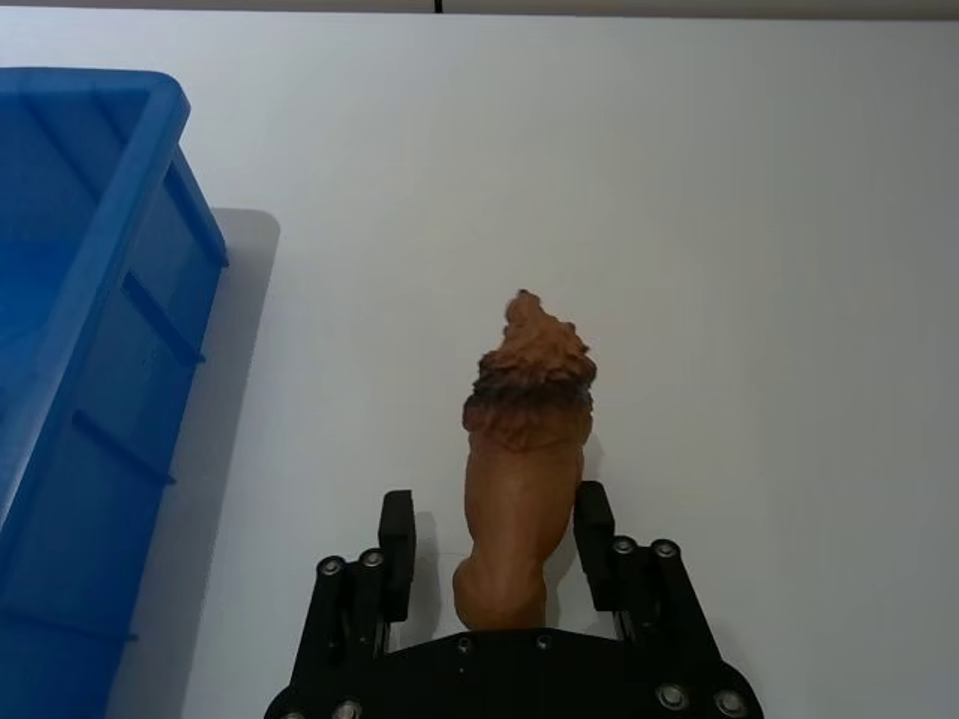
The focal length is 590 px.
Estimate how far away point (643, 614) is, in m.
0.131
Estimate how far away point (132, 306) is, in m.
0.173
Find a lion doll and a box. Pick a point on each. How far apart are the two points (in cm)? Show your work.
Lion doll: pixel (522, 478), depth ≈ 14.3 cm
Box: pixel (92, 376), depth ≈ 15.3 cm
Difference in the image plane ≈ 11.4 cm
Depth difference = 15.3 - 14.3 = 1.0 cm
Distance = sqrt(difference in the image plane^2 + depth difference^2) = sqrt(11.4^2 + 1.0^2) = 11.4 cm
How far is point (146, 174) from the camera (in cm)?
17.3
